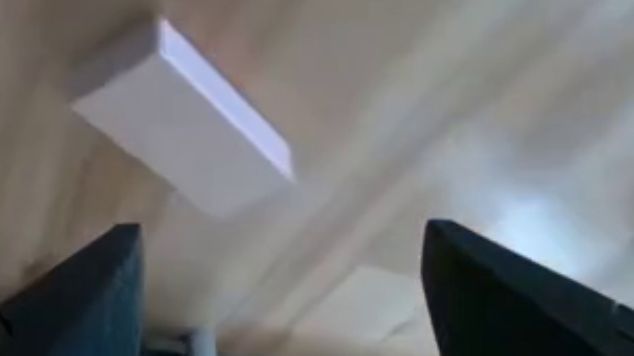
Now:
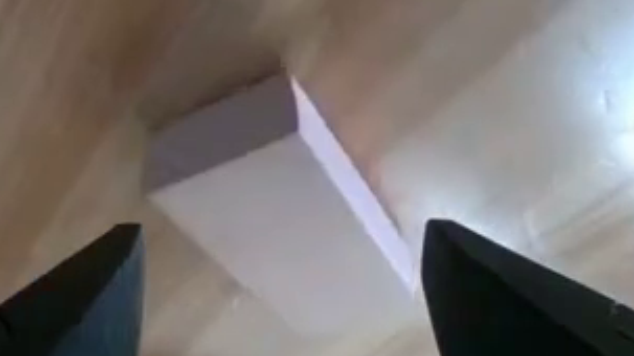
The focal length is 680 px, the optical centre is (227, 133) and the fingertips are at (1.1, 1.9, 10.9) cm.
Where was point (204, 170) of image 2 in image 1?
[102, 85]
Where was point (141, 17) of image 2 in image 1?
out of view
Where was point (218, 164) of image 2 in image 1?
[108, 76]
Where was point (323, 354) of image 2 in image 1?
[255, 244]
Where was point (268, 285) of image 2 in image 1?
[183, 179]
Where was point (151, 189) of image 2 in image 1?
[69, 101]
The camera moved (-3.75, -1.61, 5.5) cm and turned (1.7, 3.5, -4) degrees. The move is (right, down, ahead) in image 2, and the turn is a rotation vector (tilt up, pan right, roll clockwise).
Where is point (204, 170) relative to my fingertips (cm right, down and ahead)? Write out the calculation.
Same point in image 1: (102, 85)
Lens distortion: small
Without the rotation = (102, 85) rotated by (-1.7, -3.5, 4) degrees = (62, 95)
Disparity in x = 62 − 204 = -142 px
Pixels from centre = 62 − 227 = -165 px
Depth = (focal length × move right − pixels from centre × move ahead) ÷ disparity = (680 × (-3.75) − (-165) × 5.5) ÷ (-142) = (-2550 − (-907.5)) ÷ (-142) = -1642.5 ÷ (-142) = 11.6 cm
Right of the camera = (x − centre x) × depth ÷ focal length = (204 − 227) × 11.6 ÷ 680 = -0.4 cm
Down from the camera = (y − centre y) × depth ÷ focal length = (170 − 133) × 11.6 ÷ 680 = 0.6 cm
From the fingertips = (right, down, depth) − fingertips = (-0.4, 0.6, 11.6) − (1.1, 1.9, 10.9) = (-1.5, -1.3, 0.7) cm
Between the fingers? maybe
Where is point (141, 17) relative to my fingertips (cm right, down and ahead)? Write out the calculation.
Same point in image 1: out of view, so can't triangulate
Estimated depth ≈ 11.3 cm
Right of the camera = (x − centre x) × depth ÷ focal length = (141 − 227) × 11.3 ÷ 680 = -1.4 cm
Down from the camera = (y − centre y) × depth ÷ focal length = (17 − 133) × 11.3 ÷ 680 = -1.9 cm
From the fingertips = (right, down, depth) − fingertips = (-1.4, -1.9, 11.3) − (1.1, 1.9, 10.9) = (-2.5, -3.8, 0.4) cm
Between the fingers? no
